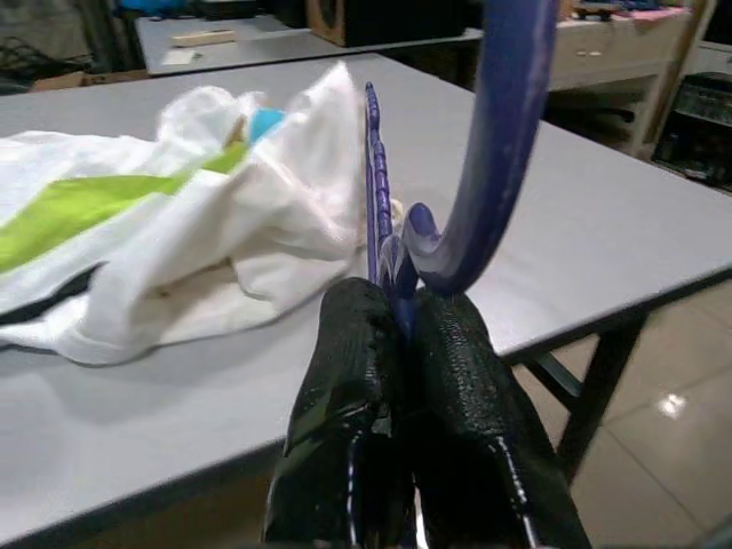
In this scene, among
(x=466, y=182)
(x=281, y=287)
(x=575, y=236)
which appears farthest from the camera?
(x=575, y=236)

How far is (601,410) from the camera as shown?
49.4 centimetres

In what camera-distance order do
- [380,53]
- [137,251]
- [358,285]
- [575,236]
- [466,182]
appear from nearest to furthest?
[466,182] < [358,285] < [137,251] < [575,236] < [380,53]

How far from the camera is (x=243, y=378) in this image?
22.7 cm

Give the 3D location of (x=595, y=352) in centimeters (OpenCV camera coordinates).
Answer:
(22.9, 8.0, 46.0)

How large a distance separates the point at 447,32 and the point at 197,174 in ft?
2.867

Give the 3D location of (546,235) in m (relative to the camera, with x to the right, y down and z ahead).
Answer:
(0.131, -0.027, 0.334)

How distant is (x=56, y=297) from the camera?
0.789 feet

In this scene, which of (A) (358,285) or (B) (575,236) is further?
(B) (575,236)

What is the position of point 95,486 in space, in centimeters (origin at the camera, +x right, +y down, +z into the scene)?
(-10.9, 8.6, 18.5)

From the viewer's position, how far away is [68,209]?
266 mm

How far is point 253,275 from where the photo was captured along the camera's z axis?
0.249 m

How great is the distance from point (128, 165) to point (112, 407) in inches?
6.33

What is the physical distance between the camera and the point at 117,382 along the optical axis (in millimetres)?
225

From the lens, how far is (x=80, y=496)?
0.595ft

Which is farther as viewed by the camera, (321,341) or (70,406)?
(70,406)

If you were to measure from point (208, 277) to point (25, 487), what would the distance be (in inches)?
4.65

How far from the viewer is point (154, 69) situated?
0.808 metres

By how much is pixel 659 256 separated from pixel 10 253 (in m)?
0.400

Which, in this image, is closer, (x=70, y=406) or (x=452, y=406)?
(x=452, y=406)

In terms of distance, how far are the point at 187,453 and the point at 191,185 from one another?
11.6 cm

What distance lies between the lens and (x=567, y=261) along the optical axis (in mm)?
306

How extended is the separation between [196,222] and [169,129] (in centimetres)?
14.4
